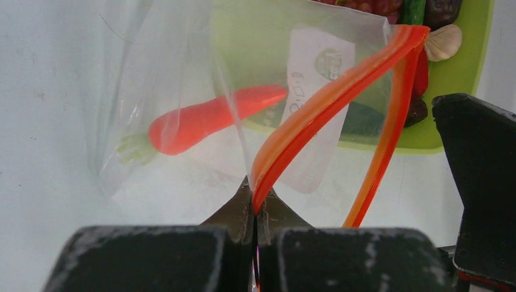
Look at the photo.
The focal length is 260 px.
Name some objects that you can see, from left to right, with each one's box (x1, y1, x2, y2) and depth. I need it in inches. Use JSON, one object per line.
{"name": "green plastic tray", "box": [396, 0, 494, 154], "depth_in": 14.3}
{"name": "toy garlic bulb", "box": [425, 24, 462, 61], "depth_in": 14.1}

